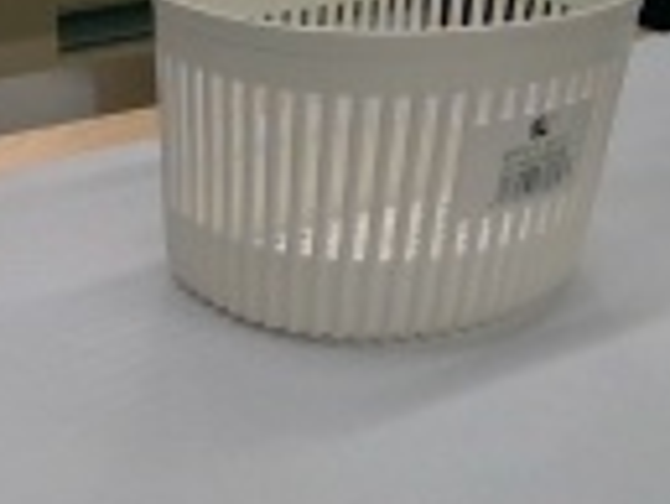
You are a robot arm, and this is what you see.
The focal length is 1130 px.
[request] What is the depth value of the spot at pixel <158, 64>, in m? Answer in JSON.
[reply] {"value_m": 0.357}
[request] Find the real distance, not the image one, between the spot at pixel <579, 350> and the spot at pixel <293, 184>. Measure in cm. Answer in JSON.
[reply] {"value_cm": 10.6}
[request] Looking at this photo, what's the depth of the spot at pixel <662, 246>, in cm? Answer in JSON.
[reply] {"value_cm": 45.4}
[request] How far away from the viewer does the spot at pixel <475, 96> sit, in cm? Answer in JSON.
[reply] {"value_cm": 33.2}
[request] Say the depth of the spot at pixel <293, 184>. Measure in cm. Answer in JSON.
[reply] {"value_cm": 33.8}
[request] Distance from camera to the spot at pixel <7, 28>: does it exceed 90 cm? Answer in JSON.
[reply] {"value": true}
